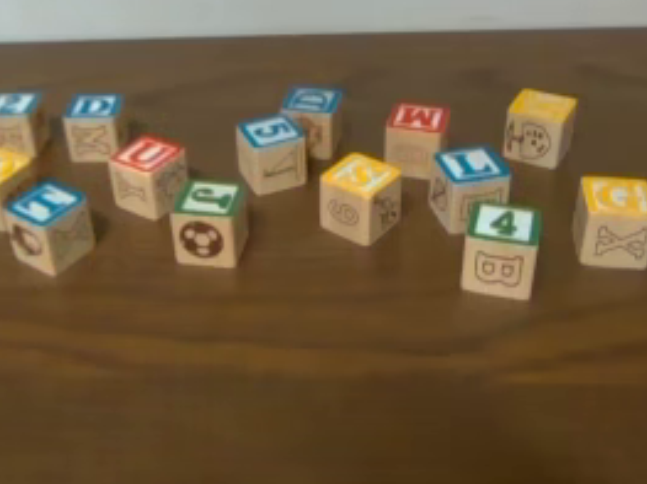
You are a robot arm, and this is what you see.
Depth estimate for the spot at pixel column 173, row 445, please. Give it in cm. 30.3 cm
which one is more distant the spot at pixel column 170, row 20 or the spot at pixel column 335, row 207 The spot at pixel column 170, row 20
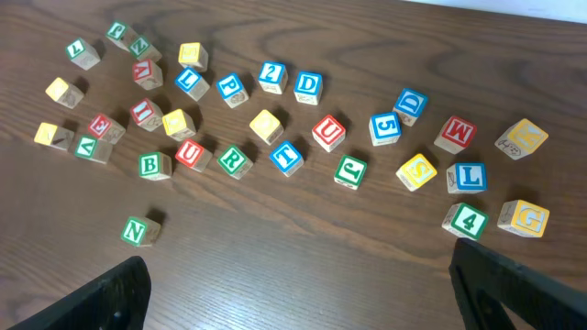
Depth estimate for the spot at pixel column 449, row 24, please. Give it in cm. 39.9 cm
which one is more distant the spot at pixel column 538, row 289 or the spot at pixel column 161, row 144 The spot at pixel column 161, row 144
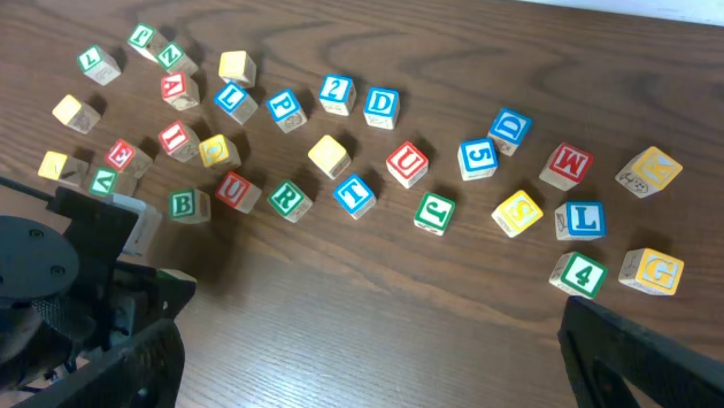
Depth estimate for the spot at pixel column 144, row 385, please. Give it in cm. 8.0 cm
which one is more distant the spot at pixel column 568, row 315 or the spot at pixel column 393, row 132 The spot at pixel column 393, row 132
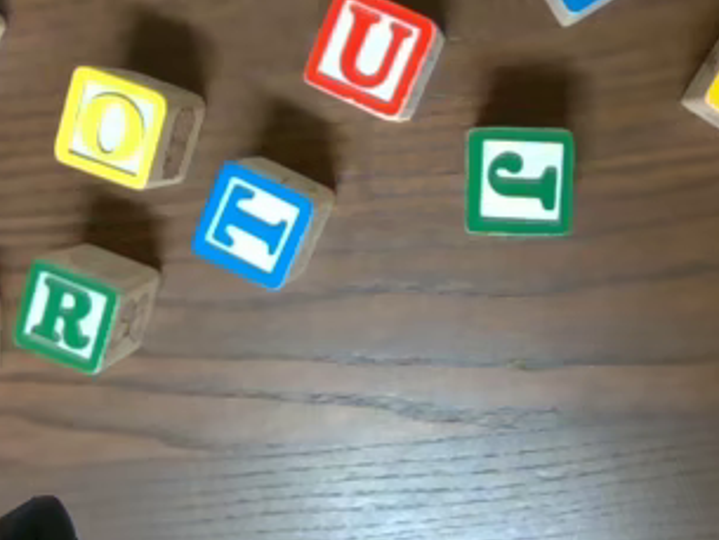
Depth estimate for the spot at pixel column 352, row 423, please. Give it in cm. 26.9 cm
